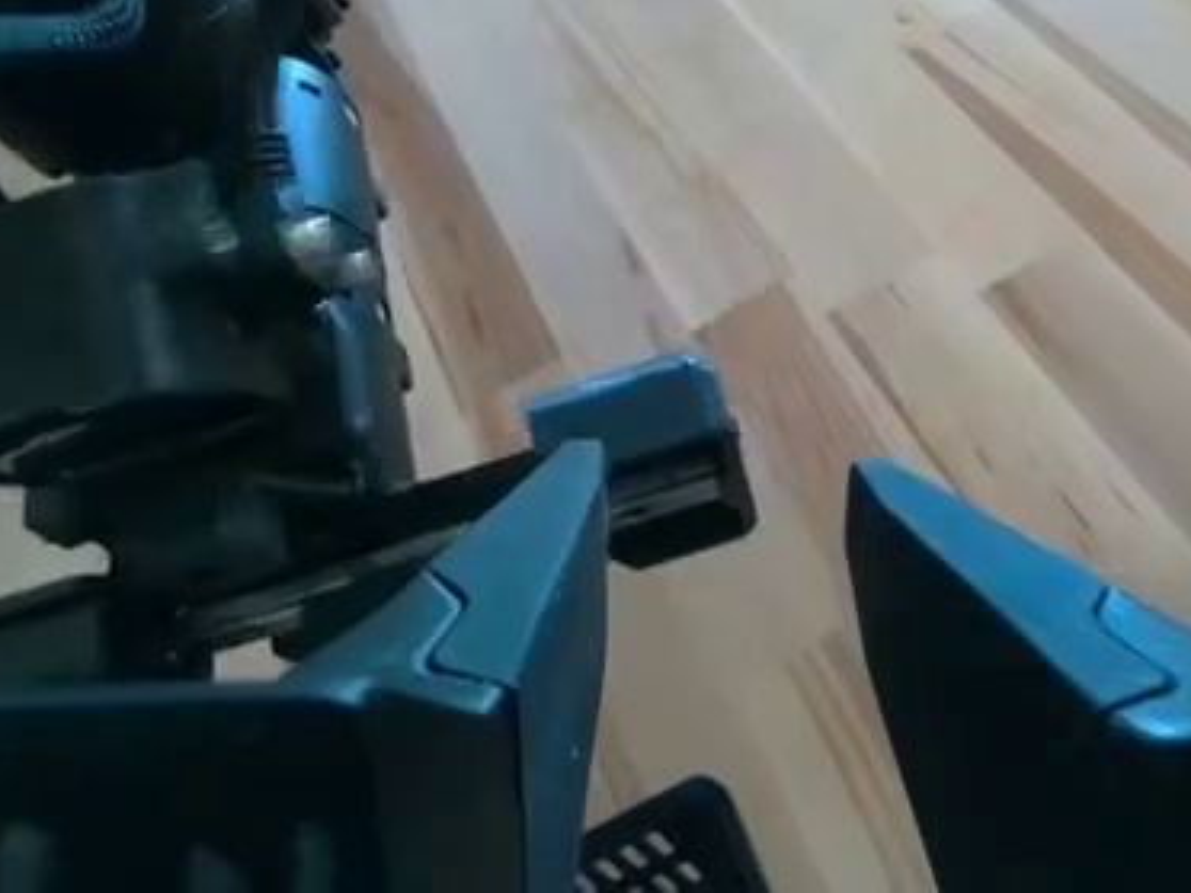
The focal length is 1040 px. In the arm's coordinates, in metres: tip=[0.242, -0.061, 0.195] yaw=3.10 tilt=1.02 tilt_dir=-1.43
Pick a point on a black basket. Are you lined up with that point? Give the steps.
Black basket: pixel (670, 846)
Going straight down, the gripper lands at: (919, 838)
Gap right in the picture ≈ -0.054 m
Gap up in the picture ≈ -0.007 m
Picture right, in the arm's axes = (cos(yaw), sin(yaw)) = (cos(3.10), sin(3.10)) = (-0.999, 0.042)
Picture up, in the arm's axes = (-sin(yaw), cos(yaw)) = (-0.042, -0.999)
Move = gap right × picture right + gap up × picture up = -0.054 × (-0.999, 0.042) + (-0.007) × (-0.042, -0.999) = (0.054, 0.005) m
New position = tip + move = (0.242, -0.061) + (0.054, 0.005) = (0.296, -0.056) m
Length of the move = √(0.054² + 0.005²) = 0.054 m
Lined up (within 0.02 m)? 0.054 ≥ 0.02, so no
